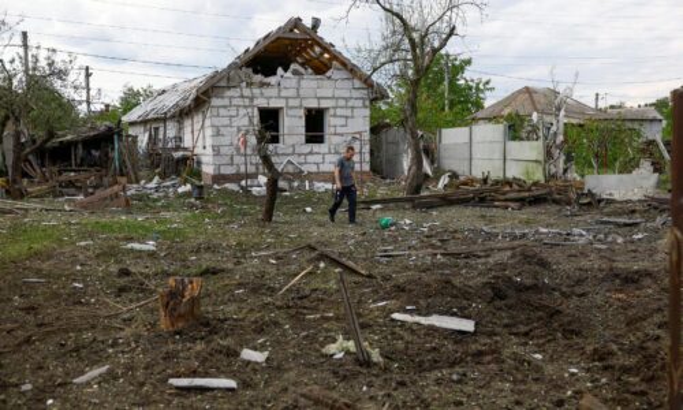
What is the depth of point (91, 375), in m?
4.695
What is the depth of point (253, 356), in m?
5.012
